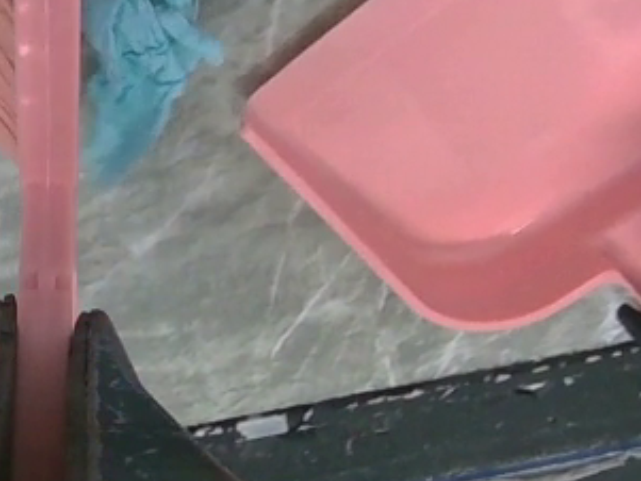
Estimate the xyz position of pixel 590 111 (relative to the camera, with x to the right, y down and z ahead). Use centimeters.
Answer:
(8.4, -4.2, 32.4)

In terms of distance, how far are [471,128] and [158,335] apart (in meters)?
0.13

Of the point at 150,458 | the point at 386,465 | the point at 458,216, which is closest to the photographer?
the point at 150,458

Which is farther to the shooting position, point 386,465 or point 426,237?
point 386,465

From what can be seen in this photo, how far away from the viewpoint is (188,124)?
0.910 feet

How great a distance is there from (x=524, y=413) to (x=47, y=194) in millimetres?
327

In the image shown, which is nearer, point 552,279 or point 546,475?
point 552,279

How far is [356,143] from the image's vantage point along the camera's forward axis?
30.1cm

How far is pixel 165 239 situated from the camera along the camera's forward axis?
0.30m

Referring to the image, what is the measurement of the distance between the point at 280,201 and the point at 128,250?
0.171ft

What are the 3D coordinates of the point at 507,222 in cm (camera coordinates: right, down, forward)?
(6.2, -0.7, 34.2)

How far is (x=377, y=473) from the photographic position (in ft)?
1.36

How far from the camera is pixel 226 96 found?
0.28 m

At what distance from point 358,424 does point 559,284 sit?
103 millimetres

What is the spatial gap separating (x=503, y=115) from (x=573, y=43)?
0.096 ft

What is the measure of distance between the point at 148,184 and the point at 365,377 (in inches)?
5.28

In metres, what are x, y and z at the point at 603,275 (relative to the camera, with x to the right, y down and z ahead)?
(0.090, 0.011, 0.334)

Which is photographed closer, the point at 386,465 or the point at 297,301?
the point at 297,301

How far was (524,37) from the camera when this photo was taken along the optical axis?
0.30 m

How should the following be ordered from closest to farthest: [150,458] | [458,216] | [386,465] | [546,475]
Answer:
[150,458], [458,216], [386,465], [546,475]

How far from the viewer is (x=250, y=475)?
389mm

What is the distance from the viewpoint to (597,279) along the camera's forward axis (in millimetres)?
333

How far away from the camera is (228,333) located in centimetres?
33.7
